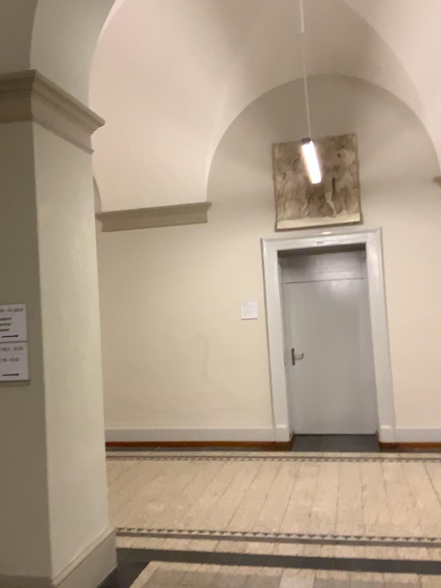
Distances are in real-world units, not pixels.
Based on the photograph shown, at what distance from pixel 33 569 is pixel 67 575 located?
0.85ft

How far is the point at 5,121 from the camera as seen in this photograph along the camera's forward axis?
3299 mm

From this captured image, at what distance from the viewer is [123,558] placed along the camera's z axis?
409cm

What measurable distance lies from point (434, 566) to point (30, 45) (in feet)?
13.0

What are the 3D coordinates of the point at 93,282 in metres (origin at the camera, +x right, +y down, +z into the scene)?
(-0.84, -0.08, 3.94)

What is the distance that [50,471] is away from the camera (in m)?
3.26

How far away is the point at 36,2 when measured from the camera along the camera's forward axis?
10.9ft

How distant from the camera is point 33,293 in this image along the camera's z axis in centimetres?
323

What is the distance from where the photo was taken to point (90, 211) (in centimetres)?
405

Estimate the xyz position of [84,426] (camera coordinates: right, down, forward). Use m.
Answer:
(-0.84, 0.82, 3.71)

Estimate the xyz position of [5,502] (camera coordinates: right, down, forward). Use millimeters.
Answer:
(-1165, 1128, 3237)

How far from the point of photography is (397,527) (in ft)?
14.5

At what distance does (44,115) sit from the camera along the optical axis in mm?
3511

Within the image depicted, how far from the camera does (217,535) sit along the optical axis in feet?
14.6

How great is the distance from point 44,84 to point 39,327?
4.82ft
